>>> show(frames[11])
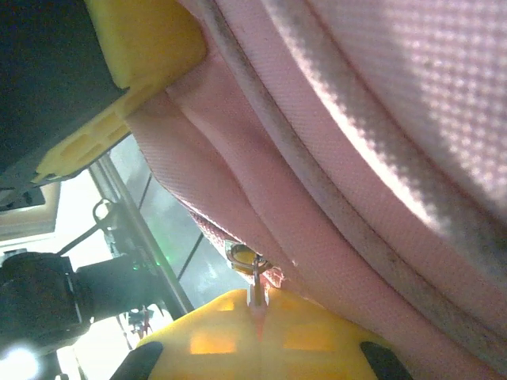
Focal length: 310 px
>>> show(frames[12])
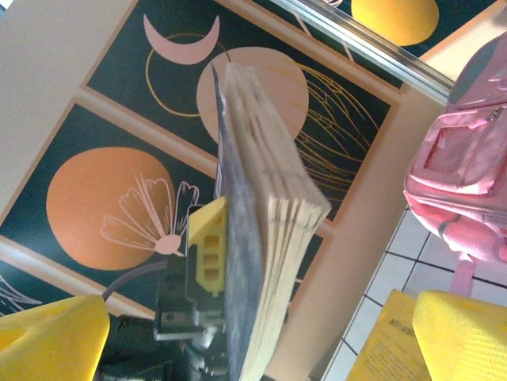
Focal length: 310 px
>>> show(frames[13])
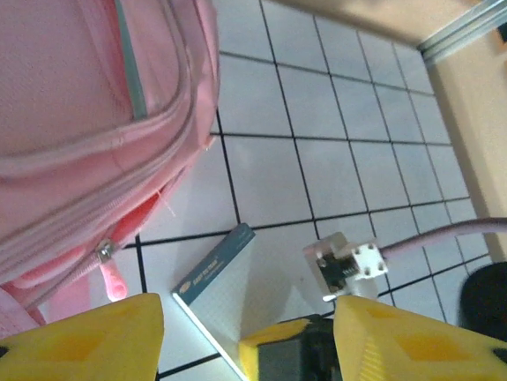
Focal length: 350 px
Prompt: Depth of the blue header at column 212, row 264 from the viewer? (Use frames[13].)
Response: 11.8 inches.

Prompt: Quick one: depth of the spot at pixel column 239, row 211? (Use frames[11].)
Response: 3.3 inches.

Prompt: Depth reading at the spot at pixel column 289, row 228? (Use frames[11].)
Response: 3.0 inches.

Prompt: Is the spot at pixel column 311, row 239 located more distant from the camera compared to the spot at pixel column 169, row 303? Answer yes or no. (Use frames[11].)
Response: No.

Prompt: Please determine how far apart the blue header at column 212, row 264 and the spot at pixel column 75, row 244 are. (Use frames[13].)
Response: 5.5 inches.

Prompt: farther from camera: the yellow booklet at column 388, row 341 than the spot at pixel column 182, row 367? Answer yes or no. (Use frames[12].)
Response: Yes.

